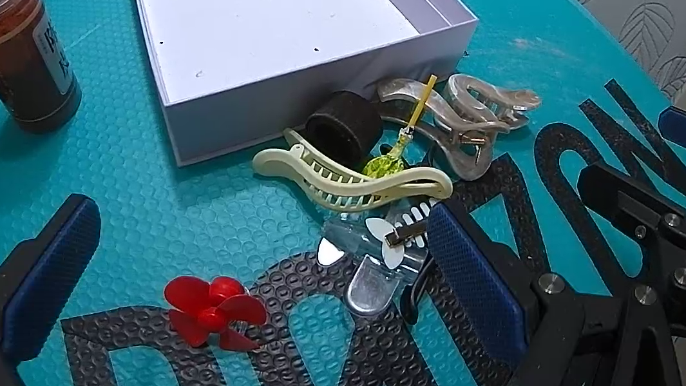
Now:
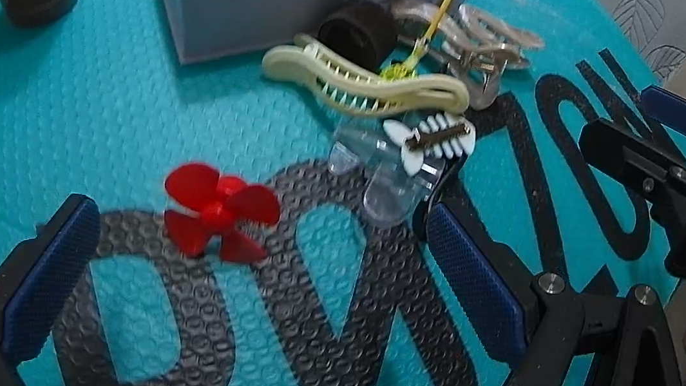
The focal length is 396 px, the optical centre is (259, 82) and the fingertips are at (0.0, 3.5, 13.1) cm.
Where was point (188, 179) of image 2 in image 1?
[184, 289]
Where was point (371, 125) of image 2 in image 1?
[356, 220]
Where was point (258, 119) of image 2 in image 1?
[252, 217]
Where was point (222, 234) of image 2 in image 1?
[218, 331]
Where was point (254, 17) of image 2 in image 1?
[244, 118]
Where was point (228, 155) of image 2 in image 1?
[225, 254]
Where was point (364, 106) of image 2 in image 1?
[349, 203]
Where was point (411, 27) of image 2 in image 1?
[400, 105]
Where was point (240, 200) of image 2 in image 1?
[231, 306]
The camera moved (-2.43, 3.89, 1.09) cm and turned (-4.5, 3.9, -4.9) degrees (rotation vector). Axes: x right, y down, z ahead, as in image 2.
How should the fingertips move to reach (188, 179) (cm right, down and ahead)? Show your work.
Same point in image 1: (184, 289)
Lens distortion: too large to triangulate
Depth by eye ~ 15.2 cm
Right of the camera = (x - centre x) * depth / focal length = (188 - 259) * 15.2 / 396 = -2.7 cm
Down from the camera = (y - centre y) * depth / focal length = (179 - 82) * 15.2 / 396 = 3.7 cm
Offset = (right, down, depth) - fingertips = (-2.7, 3.7, 15.2) - (0.0, 3.5, 13.1) = (-2.7, 0.2, 2.1) cm
Would the fingertips close on that exact spot? no
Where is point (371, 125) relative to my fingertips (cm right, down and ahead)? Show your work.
Same point in image 1: (356, 220)
Lens distortion: too large to triangulate
Depth by eye ~ 19.7 cm
Right of the camera ~ 5.8 cm
Down from the camera ~ 2.2 cm
Offset = (right, down, depth) - fingertips = (5.8, 2.2, 19.7) - (0.0, 3.5, 13.1) = (5.8, -1.3, 6.6) cm
Would the fingertips close on that exact spot? no
